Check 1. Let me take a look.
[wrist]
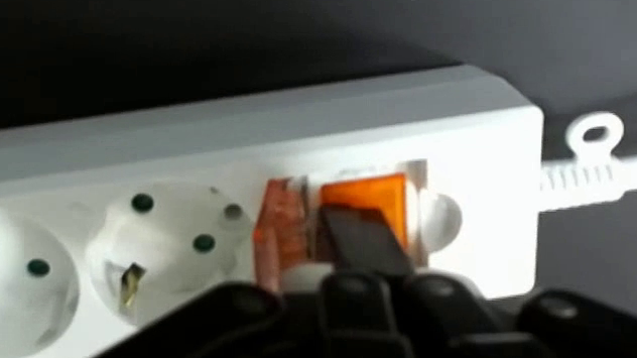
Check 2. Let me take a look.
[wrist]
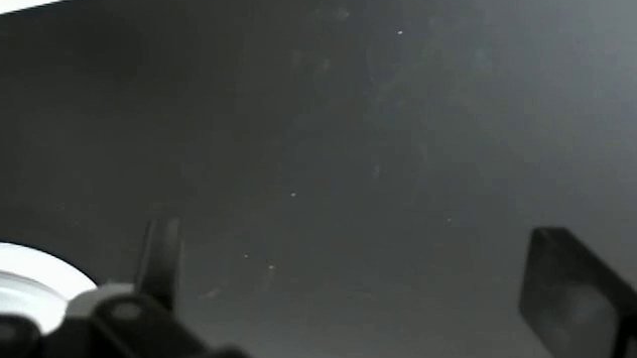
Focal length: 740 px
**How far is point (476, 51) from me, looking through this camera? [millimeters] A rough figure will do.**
354

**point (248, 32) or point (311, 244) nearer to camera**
point (248, 32)

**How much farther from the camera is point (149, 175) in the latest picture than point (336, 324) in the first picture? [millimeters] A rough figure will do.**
250

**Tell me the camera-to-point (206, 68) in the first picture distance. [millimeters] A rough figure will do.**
183

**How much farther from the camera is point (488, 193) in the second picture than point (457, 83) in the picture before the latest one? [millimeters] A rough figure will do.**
215

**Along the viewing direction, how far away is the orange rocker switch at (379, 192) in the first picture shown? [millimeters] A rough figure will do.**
167

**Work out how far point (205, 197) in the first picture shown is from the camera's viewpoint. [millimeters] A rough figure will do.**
163

